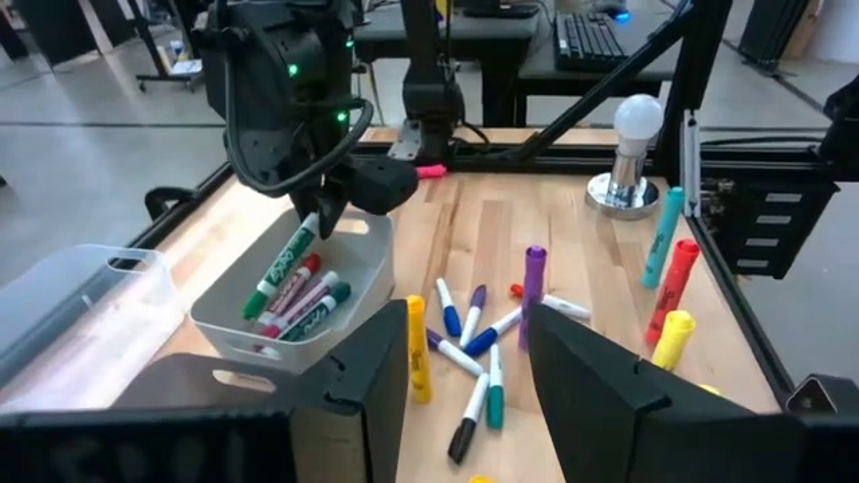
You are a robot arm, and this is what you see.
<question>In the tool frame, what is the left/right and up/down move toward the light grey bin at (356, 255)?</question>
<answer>Left 105 millimetres and down 138 millimetres.</answer>
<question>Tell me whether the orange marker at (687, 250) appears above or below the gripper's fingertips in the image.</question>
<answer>Above.</answer>
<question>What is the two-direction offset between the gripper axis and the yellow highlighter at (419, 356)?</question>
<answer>Left 22 millimetres and down 148 millimetres.</answer>
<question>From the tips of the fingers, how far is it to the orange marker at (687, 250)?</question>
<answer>311 millimetres.</answer>
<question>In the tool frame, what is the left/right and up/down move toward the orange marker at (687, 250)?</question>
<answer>Right 195 millimetres and down 67 millimetres.</answer>
